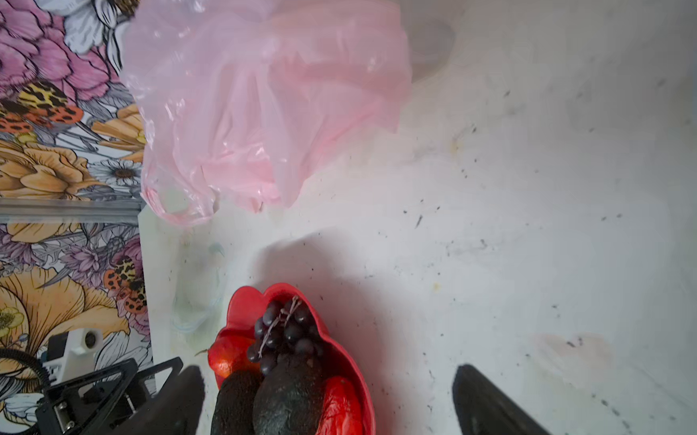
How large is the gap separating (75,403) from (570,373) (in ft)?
1.482

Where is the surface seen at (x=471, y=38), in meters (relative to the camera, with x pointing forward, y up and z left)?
(0.208, 0.122, -0.088)

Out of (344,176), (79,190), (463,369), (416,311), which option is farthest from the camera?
(79,190)

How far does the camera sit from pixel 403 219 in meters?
0.235

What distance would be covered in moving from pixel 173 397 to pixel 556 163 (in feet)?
0.727

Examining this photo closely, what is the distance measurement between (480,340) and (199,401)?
0.187 m

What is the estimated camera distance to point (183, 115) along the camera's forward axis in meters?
0.247

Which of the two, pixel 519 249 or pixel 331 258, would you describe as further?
pixel 331 258

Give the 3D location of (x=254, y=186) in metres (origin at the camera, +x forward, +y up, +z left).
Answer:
(0.265, 0.028, 0.096)

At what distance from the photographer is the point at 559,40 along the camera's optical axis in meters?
0.179

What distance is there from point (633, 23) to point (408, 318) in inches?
8.56

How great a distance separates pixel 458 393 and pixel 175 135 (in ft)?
1.010

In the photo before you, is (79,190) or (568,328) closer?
(568,328)

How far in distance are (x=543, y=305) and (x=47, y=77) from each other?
58.7 cm

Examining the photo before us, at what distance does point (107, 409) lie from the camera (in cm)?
26.9

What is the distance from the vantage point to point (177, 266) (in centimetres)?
53.0

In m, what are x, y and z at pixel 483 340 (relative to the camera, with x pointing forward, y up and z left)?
(0.198, -0.083, -0.096)

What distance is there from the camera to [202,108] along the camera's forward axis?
187 millimetres

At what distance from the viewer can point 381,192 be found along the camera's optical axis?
248mm

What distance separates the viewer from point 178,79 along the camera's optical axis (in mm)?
224

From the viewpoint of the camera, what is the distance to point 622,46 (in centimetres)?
16.3

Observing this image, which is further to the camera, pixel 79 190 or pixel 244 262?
pixel 79 190

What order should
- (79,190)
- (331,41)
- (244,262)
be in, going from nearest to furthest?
(331,41) < (244,262) < (79,190)
